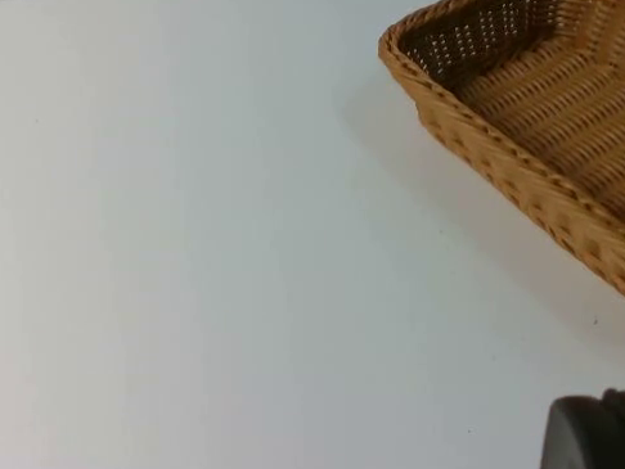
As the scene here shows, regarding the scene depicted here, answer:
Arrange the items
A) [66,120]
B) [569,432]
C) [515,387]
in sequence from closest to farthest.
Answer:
[569,432]
[515,387]
[66,120]

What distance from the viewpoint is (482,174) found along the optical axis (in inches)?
21.48

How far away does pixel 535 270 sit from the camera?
1.630 feet

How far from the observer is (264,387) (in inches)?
17.83

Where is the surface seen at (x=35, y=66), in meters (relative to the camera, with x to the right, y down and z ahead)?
(-0.234, -0.142, 0.667)

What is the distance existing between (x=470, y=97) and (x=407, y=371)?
239mm

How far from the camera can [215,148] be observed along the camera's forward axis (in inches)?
23.12

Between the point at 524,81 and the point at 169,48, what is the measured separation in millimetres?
296

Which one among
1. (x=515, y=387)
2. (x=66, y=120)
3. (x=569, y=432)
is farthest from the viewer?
(x=66, y=120)

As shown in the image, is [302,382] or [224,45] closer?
[302,382]

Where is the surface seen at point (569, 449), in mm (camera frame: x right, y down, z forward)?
(35, 29, 110)

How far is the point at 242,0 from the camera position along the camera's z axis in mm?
715

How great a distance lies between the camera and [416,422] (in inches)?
17.10

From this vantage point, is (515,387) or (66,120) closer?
(515,387)

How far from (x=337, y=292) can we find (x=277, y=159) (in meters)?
0.129

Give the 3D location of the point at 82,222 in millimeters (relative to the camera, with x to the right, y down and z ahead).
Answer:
(-158, -8, 545)

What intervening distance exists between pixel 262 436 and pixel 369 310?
102mm

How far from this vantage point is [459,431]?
0.429 meters

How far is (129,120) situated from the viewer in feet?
2.015

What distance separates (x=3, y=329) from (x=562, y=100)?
418mm

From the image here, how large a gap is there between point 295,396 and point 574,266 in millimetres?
194

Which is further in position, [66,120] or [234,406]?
[66,120]

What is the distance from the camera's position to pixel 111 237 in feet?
1.753
